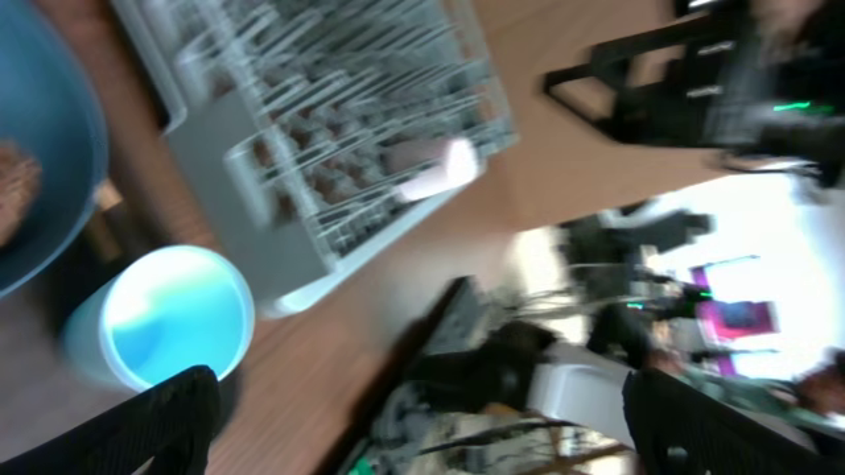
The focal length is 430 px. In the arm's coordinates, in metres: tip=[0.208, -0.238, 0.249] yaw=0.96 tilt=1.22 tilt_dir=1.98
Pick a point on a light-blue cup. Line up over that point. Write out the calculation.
Light-blue cup: at (165, 321)
Going straight down, the gripper lands at: (30, 423)
Offset right in the picture ≈ 0.045 m
Offset up in the picture ≈ 0.063 m
Picture right, in the arm's axes = (cos(yaw), sin(yaw)) = (cos(0.96), sin(0.96)) = (0.574, 0.819)
Picture up, in the arm's axes = (-sin(yaw), cos(yaw)) = (-0.819, 0.574)
Move = offset right · picture right + offset up · picture up = 0.045 · (0.574, 0.819) + 0.063 · (-0.819, 0.574) = (-0.026, 0.073) m
Target = tip + move = (0.208, -0.238) + (-0.026, 0.073) = (0.182, -0.165) m
Distance to move = √((-0.026)² + 0.073²) = 0.077 m
Lined up before the move (within 0.02 m)? 0.077 ≥ 0.02, so no
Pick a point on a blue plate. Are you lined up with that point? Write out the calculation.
Blue plate: at (50, 116)
Going straight down, the gripper lands at: (30, 423)
Offset right in the picture ≈ -0.054 m (measured parallel to the ground, though from here the point appears right of the landing spot)
Offset up in the picture ≈ 0.155 m
Picture right, in the arm's axes = (cos(yaw), sin(yaw)) = (cos(0.96), sin(0.96)) = (0.574, 0.819)
Picture up, in the arm's axes = (-sin(yaw), cos(yaw)) = (-0.819, 0.574)
Move = offset right · picture right + offset up · picture up = -0.054 · (0.574, 0.819) + 0.155 · (-0.819, 0.574) = (-0.158, 0.045) m
Target = tip + move = (0.208, -0.238) + (-0.158, 0.045) = (0.050, -0.193) m
Distance to move = √((-0.158)² + 0.045²) = 0.164 m
Lined up (within 0.02 m)? 0.164 ≥ 0.02, so no
